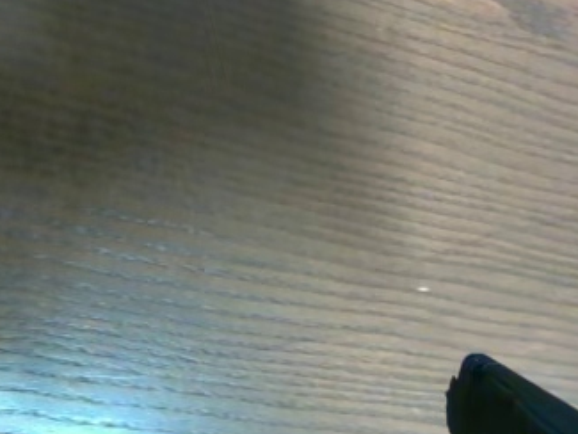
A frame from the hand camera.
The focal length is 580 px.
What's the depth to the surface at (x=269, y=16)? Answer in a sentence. The depth of the surface at (x=269, y=16) is 152 millimeters.
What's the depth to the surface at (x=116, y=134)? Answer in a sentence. The depth of the surface at (x=116, y=134) is 139 millimeters.
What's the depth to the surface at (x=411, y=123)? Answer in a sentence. The depth of the surface at (x=411, y=123) is 173 millimeters.
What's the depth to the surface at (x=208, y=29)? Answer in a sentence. The depth of the surface at (x=208, y=29) is 146 millimeters.
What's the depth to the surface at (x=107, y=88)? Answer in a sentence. The depth of the surface at (x=107, y=88) is 137 millimeters.
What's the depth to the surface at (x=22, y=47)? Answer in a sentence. The depth of the surface at (x=22, y=47) is 128 millimeters.
